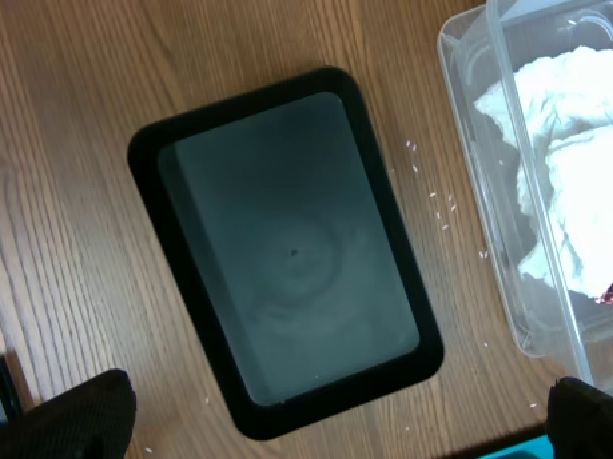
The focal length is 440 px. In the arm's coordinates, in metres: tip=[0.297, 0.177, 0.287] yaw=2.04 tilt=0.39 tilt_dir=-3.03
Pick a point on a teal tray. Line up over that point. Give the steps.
Teal tray: at (530, 452)
Spot straight below the gripper: (294, 248)
Error right in the picture ≈ 0.233 m
Error up in the picture ≈ -0.204 m
Picture right, in the arm's axes = (cos(yaw), sin(yaw)) = (cos(2.04), sin(2.04)) = (-0.452, 0.892)
Picture up, in the arm's axes = (-sin(yaw), cos(yaw)) = (-0.892, -0.452)
Move = error right · picture right + error up · picture up = 0.233 · (-0.452, 0.892) + (-0.204) · (-0.892, -0.452) = (0.077, 0.300) m
Goal = tip + move = (0.297, 0.177) + (0.077, 0.300) = (0.374, 0.477) m
Length of the move = √(0.077² + 0.300²) = 0.310 m
Lined up already (within 0.02 m)? 0.310 ≥ 0.02, so no
